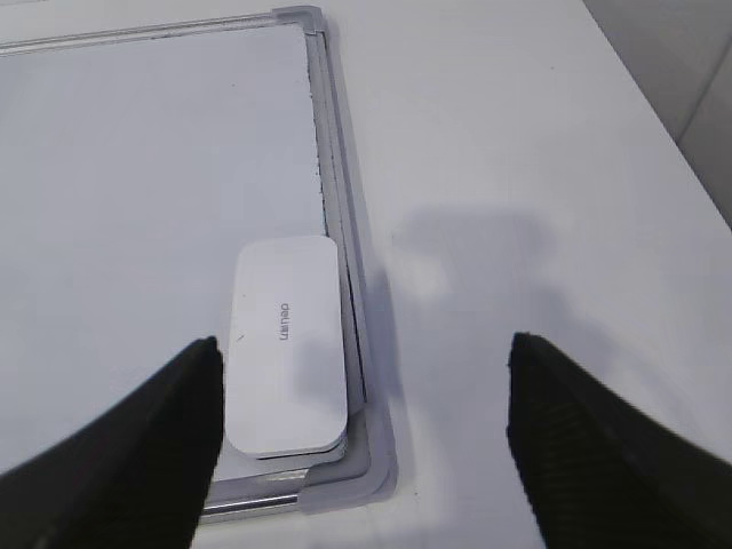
- Does the white eraser fit in 20 centimetres of space side to side?
- yes
- Give the depth of the white eraser relative to the camera. Reply in plain English.
- 29.7 centimetres.
